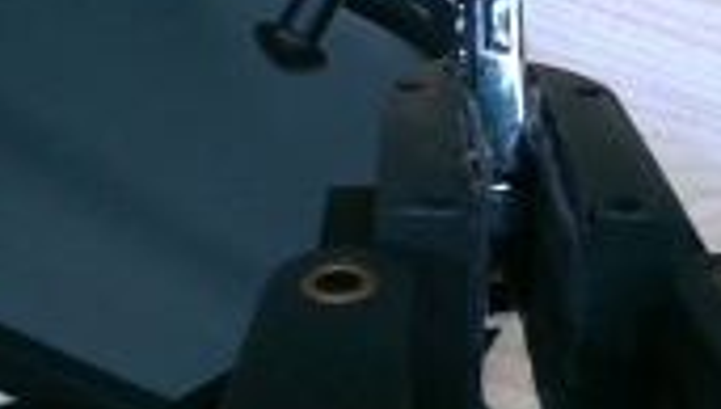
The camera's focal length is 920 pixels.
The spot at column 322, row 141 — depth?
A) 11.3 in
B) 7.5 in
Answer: A)
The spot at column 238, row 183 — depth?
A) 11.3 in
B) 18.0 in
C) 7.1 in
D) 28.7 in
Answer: A)
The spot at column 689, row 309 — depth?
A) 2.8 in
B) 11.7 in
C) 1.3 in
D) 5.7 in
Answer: A)
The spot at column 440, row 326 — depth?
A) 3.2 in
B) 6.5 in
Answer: A)
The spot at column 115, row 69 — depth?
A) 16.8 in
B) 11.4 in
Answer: B)
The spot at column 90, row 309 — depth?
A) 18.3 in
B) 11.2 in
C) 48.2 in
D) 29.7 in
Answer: B)
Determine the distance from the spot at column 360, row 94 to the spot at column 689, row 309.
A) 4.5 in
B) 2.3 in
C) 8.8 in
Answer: C)
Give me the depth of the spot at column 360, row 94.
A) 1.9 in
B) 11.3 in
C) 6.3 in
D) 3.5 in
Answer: B)
